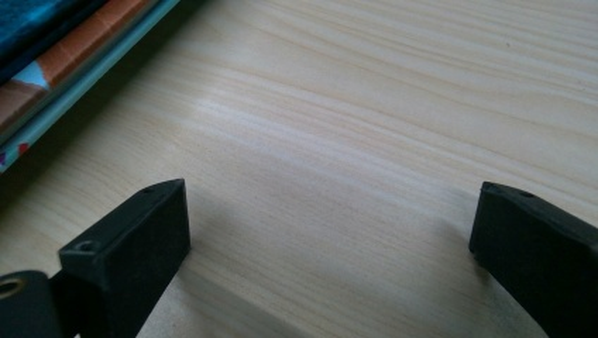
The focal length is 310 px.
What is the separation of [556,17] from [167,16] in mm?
191

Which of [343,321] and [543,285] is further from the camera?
[343,321]

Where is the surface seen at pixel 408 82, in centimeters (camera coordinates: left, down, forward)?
(-4.6, -3.7, 12.9)

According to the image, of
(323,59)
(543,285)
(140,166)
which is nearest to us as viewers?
(543,285)

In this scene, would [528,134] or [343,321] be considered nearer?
[343,321]

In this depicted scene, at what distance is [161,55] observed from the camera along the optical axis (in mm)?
138

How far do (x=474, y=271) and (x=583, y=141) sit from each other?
71 mm

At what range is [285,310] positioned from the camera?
0.291 feet

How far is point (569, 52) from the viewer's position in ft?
0.450

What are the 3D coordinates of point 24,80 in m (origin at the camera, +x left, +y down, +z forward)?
(0.080, -0.026, 0.089)

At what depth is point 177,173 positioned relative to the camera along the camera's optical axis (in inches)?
4.32

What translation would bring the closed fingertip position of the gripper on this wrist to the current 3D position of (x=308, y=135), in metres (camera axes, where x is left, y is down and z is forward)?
(0.005, -0.019, 0.004)

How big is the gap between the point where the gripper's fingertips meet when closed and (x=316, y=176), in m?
0.006

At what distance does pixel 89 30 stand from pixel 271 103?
65 millimetres

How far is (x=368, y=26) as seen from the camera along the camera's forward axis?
0.479 feet

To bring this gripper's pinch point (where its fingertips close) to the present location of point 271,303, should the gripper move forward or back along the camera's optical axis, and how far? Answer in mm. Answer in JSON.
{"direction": "back", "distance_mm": 23}

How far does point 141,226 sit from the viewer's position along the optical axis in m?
0.062

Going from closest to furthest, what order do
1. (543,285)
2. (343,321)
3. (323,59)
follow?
(543,285)
(343,321)
(323,59)

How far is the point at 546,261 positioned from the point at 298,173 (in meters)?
0.071

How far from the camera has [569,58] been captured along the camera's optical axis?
0.445 feet

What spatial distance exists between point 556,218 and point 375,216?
0.048 metres

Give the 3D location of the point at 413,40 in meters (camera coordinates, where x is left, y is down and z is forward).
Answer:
(-0.053, -0.060, 0.141)

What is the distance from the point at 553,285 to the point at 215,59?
0.136 meters

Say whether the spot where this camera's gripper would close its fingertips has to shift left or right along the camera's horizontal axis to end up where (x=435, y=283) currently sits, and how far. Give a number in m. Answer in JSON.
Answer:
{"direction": "right", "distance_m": 0.032}

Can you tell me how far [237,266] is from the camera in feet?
0.310

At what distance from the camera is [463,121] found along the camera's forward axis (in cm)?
12.0

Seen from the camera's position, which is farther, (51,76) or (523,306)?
(51,76)
